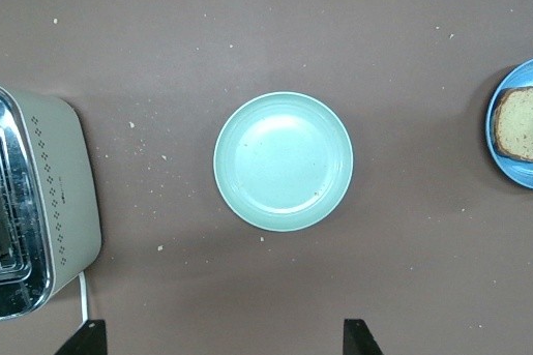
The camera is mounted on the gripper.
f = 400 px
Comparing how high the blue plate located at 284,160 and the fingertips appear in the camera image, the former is higher.
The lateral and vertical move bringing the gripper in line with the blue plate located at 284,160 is 5.7 cm to the right and 4.8 cm up.
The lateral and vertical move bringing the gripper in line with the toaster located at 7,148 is 23.3 cm to the left and 6.9 cm up.
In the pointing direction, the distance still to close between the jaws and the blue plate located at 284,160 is 43.1 cm.
